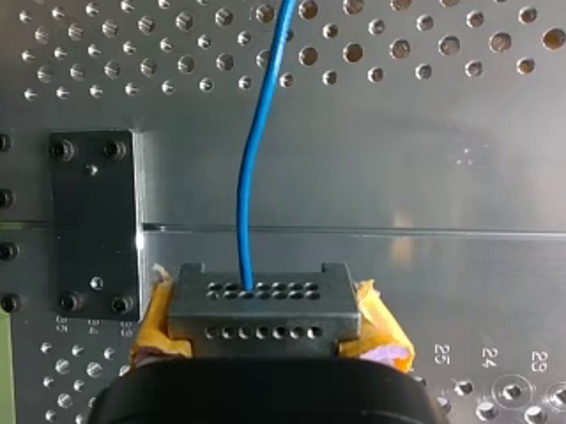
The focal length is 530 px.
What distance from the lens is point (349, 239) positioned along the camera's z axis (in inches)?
9.84

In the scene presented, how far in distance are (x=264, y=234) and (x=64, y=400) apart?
0.15 meters

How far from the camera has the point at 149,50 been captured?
0.862 feet

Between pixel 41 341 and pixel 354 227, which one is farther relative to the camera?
pixel 41 341

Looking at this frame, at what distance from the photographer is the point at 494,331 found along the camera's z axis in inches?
9.43

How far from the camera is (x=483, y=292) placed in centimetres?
23.9

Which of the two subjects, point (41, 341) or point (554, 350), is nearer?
point (554, 350)

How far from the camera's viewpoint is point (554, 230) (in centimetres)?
23.1

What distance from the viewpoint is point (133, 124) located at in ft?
0.88

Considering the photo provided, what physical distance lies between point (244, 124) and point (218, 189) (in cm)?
3.5

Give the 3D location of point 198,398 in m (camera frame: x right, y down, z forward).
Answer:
(-0.012, 0.028, 0.078)

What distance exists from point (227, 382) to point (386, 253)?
175 millimetres

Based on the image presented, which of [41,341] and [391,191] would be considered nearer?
[391,191]

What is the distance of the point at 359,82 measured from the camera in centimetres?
24.2

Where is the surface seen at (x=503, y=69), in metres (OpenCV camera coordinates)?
(0.091, -0.059, 0.229)

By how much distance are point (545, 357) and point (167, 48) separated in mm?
224

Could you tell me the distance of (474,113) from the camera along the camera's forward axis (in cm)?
23.3

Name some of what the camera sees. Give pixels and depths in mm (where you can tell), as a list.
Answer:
- blue cable (248, 177)
- grey drilled block (266, 306): 112 mm
